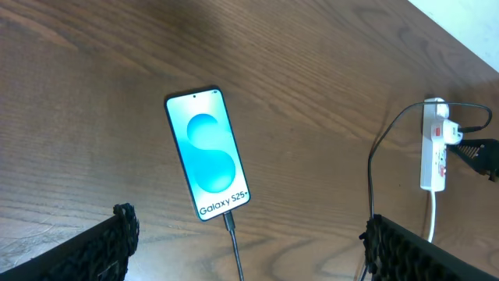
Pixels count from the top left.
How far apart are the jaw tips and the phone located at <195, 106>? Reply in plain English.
Distance from the fingertips to the phone located at <195, 106>: 239 mm.
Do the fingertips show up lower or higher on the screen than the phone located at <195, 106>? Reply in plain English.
The fingertips are lower in the image.
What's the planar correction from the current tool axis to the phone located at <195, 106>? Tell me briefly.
Shift 69 mm left and 27 mm down.
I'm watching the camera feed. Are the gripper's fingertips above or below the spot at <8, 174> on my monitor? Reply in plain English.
The gripper's fingertips appear below the spot at <8, 174> in the picture.
